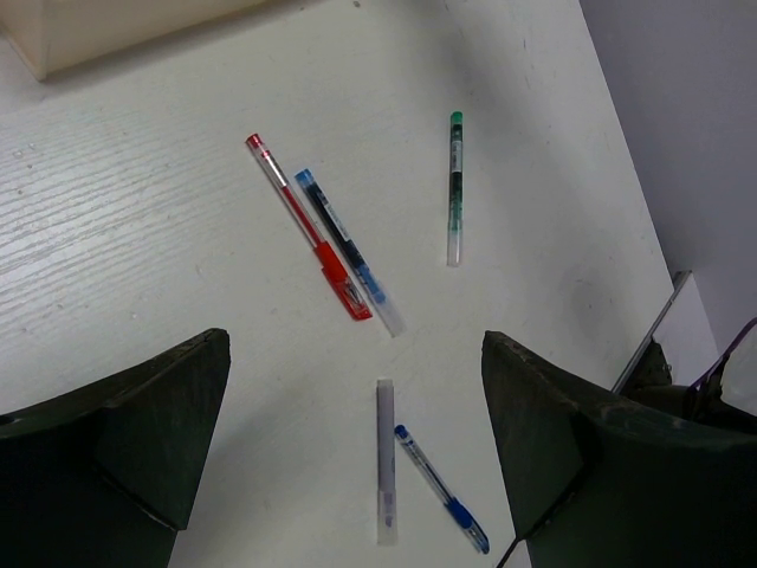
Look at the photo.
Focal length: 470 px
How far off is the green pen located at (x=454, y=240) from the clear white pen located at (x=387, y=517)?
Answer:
23.0 centimetres.
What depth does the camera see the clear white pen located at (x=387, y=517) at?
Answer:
34.1 centimetres.
